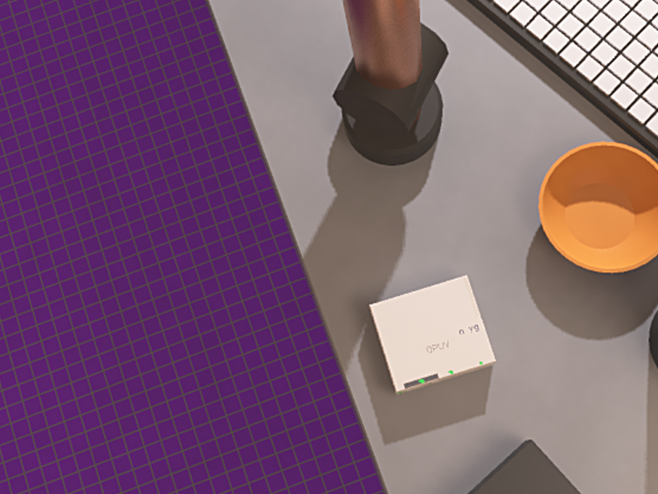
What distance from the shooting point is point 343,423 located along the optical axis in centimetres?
165.6

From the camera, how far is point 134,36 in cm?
186.1

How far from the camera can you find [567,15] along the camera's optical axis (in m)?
0.809

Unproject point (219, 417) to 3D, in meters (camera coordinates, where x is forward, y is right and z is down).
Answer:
(1.676, -0.196, 0.305)

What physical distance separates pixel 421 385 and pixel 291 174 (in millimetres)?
214

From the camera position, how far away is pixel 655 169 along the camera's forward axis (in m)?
0.753

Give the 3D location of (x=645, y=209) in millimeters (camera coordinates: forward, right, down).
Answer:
(769, 263, -32)

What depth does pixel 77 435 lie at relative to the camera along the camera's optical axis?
1.690 m

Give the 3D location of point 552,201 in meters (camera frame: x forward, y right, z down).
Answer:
(0.771, 0.186, -0.037)

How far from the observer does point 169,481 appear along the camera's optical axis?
1.658 meters

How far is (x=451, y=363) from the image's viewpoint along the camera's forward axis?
737 millimetres

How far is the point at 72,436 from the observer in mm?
1690

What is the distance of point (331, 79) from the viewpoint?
2.718ft
